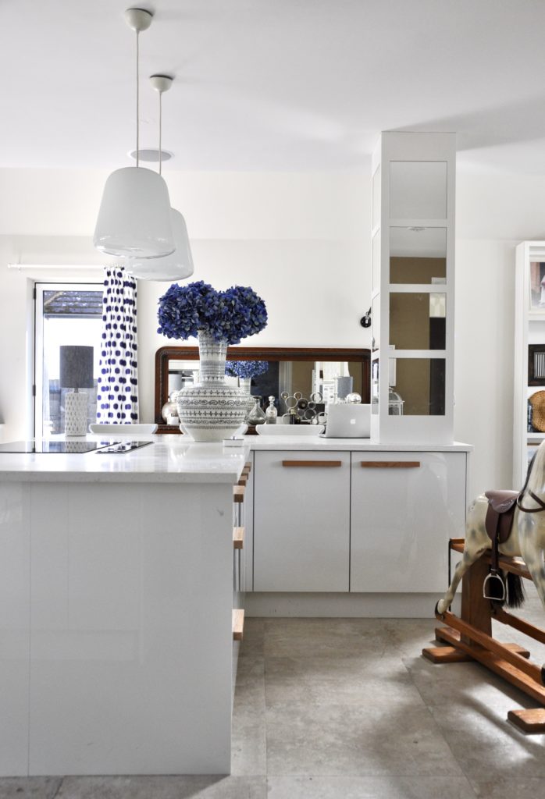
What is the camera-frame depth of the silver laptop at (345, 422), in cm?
379.1
